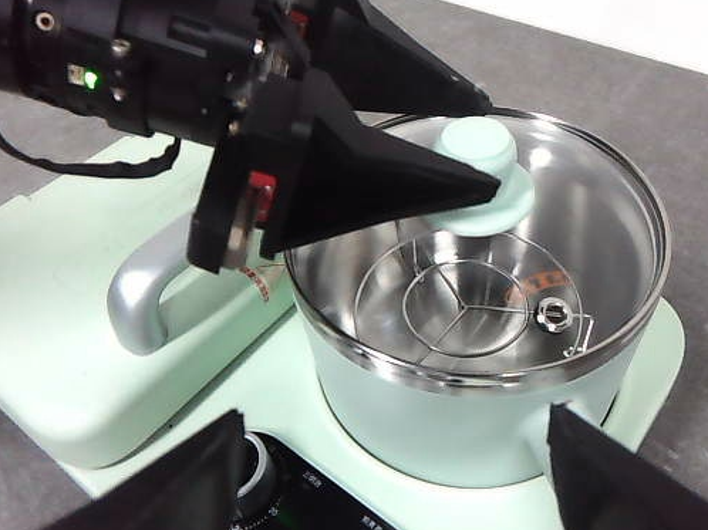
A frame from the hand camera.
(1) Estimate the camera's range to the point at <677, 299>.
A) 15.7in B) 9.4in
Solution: A
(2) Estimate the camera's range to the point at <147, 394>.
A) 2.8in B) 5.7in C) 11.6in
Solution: C
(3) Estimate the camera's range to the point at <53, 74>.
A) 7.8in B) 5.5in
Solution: A
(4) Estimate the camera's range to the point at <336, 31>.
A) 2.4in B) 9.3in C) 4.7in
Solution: B
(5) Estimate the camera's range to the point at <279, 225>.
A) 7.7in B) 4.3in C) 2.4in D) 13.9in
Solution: A
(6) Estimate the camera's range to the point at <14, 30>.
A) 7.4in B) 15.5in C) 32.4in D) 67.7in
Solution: A
